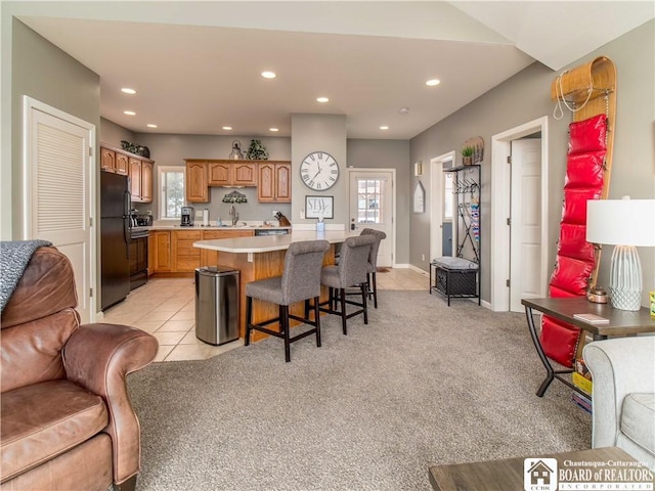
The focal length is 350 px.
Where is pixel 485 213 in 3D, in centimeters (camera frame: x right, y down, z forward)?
(200, -41, 446)

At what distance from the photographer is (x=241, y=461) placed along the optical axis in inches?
64.0

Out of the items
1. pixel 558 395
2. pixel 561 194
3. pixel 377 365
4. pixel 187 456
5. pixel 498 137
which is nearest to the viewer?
pixel 187 456

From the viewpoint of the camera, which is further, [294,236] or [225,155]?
[225,155]

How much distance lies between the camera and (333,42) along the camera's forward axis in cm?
309

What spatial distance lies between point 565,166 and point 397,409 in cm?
260

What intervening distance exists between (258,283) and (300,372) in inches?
31.8

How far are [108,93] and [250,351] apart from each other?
12.6ft

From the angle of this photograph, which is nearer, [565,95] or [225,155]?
[565,95]

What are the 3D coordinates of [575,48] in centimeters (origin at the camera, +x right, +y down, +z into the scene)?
(200, -159, 284)

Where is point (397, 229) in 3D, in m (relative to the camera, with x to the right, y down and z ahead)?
(1.46, -0.33, 7.37)

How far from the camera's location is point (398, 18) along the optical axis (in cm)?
301

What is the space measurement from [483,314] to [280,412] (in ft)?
9.49

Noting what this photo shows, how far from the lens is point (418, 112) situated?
206 inches

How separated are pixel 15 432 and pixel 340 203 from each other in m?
4.67

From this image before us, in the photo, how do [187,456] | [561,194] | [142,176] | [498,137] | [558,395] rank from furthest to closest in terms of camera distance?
[142,176] → [498,137] → [561,194] → [558,395] → [187,456]

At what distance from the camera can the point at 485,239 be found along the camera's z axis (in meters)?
4.45

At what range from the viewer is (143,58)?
3.44 meters

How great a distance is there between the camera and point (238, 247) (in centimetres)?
290

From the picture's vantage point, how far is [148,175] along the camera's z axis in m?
6.66

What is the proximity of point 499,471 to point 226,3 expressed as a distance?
11.3 feet

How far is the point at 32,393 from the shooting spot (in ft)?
4.25

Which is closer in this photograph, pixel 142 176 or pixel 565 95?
pixel 565 95
